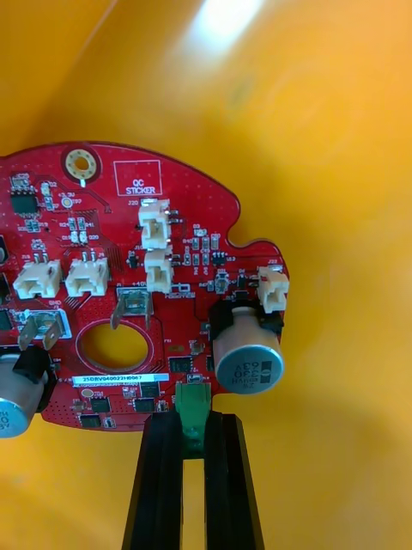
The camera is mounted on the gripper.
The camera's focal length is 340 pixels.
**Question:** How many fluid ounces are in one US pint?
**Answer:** There are 16 US fluid ounces in one US pint.

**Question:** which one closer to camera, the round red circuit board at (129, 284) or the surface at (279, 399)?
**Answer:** the round red circuit board at (129, 284)

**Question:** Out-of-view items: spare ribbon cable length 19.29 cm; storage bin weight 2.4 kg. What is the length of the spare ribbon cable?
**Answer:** 19.29 cm

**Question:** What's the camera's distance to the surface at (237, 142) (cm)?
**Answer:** approximately 8.0 centimeters

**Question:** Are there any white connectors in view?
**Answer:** Yes, there are several white connectors.

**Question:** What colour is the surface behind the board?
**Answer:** The surface is a yellow-orange colour.

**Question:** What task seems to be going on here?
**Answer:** The gripper seems to be handling an electronic part, either holding it or plugging something into it.

